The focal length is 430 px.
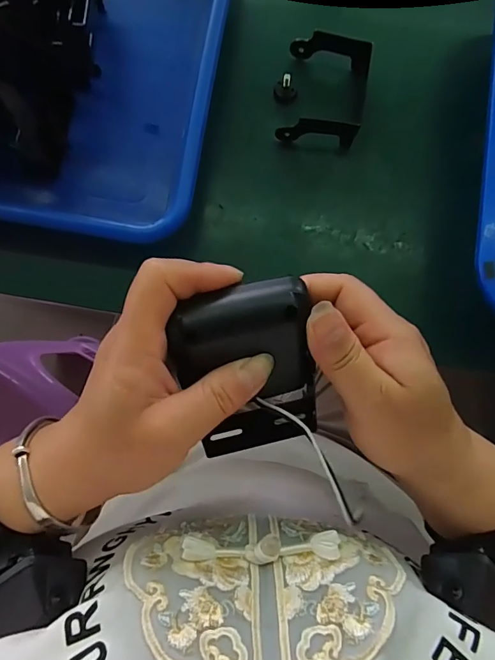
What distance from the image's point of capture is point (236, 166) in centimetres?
29.8

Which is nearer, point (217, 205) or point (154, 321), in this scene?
point (154, 321)

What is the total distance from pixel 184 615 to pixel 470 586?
0.13 m

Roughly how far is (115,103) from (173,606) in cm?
30.4

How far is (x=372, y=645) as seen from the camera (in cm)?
16.6

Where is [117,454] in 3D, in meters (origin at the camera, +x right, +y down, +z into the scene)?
(-0.056, 0.053, 0.182)

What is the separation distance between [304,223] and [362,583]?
0.691 ft

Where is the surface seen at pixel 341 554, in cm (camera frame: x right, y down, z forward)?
(4.6, 10.9, 20.8)

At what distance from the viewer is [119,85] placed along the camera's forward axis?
0.30 meters

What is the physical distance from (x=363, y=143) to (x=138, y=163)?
6.16 inches

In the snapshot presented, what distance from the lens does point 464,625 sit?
179mm

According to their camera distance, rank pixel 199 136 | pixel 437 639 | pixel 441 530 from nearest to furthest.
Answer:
pixel 437 639
pixel 441 530
pixel 199 136

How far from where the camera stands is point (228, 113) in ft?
1.00

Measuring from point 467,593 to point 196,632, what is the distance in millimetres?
125

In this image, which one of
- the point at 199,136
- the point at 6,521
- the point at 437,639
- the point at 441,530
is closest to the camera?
the point at 437,639

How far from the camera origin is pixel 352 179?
0.29 m

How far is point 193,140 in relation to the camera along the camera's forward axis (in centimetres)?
27.0

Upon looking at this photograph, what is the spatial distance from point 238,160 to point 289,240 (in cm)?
6.8

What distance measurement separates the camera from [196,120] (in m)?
0.27

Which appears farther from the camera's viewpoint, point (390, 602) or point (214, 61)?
point (214, 61)

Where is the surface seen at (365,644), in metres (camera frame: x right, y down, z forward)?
(0.047, 0.124, 0.168)

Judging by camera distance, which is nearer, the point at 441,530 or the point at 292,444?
the point at 441,530

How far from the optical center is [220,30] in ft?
0.92
